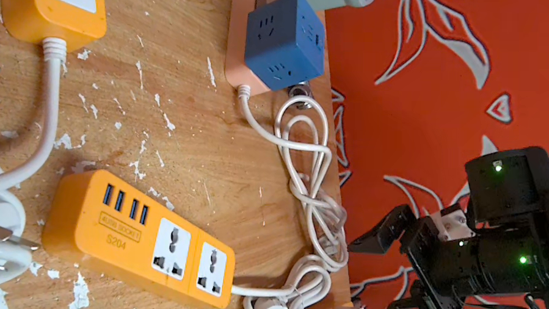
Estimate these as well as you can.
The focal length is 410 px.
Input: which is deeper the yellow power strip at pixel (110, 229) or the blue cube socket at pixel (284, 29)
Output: the blue cube socket
